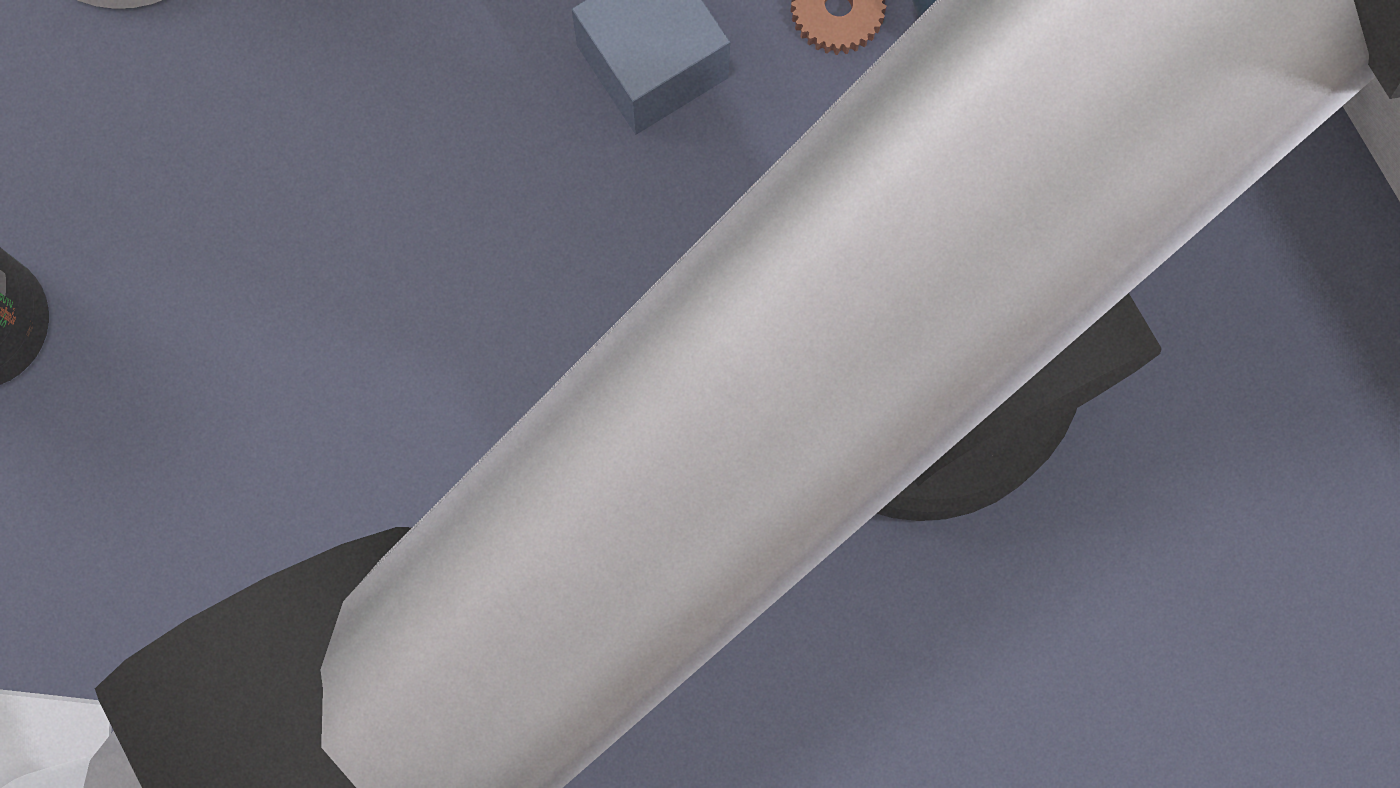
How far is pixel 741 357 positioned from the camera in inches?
16.69

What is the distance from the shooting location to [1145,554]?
0.814m

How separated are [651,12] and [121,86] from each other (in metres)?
0.210

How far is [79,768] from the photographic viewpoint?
58.5 cm

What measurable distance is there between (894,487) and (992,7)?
103 mm

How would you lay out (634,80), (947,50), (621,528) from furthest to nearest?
(634,80) → (621,528) → (947,50)

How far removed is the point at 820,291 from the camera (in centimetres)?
41.4

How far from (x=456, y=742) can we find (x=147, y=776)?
0.268 feet

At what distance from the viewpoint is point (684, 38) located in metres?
0.803

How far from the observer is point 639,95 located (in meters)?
0.800

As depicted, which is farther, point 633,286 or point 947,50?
point 633,286

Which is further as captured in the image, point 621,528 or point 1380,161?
point 1380,161

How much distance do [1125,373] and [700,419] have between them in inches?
11.41

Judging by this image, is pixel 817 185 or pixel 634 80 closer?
pixel 817 185

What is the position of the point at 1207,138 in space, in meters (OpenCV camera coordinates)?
(0.090, -0.045, 0.388)

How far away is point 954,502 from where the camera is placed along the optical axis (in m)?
0.783

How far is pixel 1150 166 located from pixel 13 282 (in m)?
0.508

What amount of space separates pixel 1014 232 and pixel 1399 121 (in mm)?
438

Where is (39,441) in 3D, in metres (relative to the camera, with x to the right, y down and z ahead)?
(-0.248, 0.018, 0.819)

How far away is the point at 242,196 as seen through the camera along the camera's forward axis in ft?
2.743

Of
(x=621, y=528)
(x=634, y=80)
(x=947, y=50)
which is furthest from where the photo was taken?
(x=634, y=80)

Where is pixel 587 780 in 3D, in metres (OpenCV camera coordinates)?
(-0.041, 0.141, 0.798)

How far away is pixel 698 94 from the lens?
0.841m
